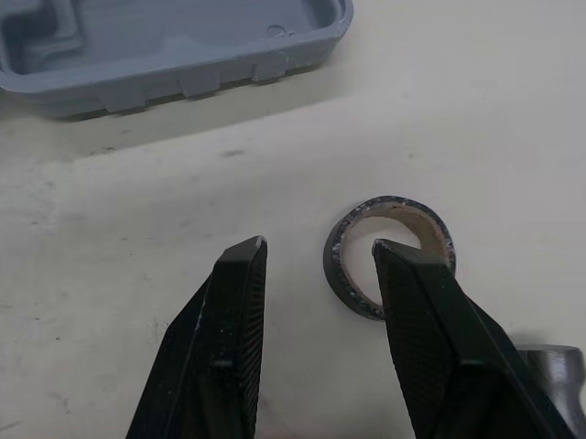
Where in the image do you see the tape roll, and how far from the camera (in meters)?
(396, 208), 0.126 meters

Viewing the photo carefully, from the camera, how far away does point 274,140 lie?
0.441 feet

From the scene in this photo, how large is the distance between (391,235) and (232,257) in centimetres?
7.2

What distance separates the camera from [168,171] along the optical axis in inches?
4.93

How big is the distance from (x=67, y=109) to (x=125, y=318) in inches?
2.66

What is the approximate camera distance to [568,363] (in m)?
0.111

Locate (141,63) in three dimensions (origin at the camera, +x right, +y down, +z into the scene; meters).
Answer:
(-0.044, -0.046, 0.104)

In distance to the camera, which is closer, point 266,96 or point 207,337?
point 207,337

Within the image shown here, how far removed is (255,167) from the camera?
13.0 centimetres

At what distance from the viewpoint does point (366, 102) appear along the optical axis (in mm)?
145

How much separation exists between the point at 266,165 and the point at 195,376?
0.087 meters

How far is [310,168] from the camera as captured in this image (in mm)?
133

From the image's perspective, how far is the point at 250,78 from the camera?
13.8 centimetres

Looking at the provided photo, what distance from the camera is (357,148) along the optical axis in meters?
0.139

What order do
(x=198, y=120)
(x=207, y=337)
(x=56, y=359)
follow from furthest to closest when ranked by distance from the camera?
(x=198, y=120) > (x=56, y=359) > (x=207, y=337)

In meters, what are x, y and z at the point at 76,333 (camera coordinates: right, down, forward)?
(-0.066, 0.034, 0.109)

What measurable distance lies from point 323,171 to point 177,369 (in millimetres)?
92

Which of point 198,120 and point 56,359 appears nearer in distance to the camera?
point 56,359
